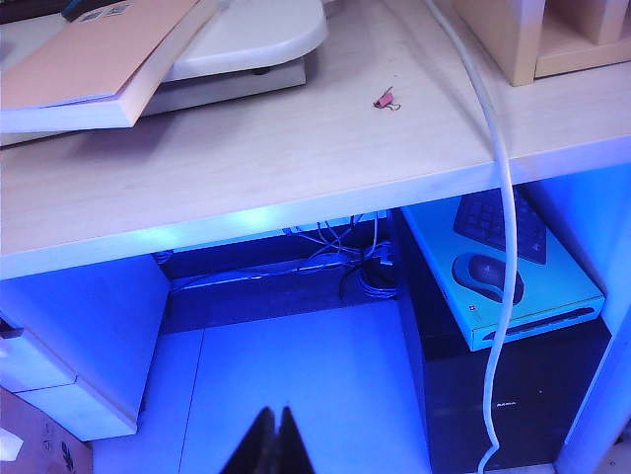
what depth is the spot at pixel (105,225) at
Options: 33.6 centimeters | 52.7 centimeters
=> 33.6 centimeters
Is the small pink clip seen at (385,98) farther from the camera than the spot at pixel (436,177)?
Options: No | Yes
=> Yes
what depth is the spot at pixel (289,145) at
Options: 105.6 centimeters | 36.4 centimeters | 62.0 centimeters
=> 36.4 centimeters
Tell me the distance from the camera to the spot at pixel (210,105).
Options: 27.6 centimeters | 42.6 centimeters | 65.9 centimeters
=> 42.6 centimeters
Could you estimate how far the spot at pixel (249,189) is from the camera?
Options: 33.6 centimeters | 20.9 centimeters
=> 33.6 centimeters
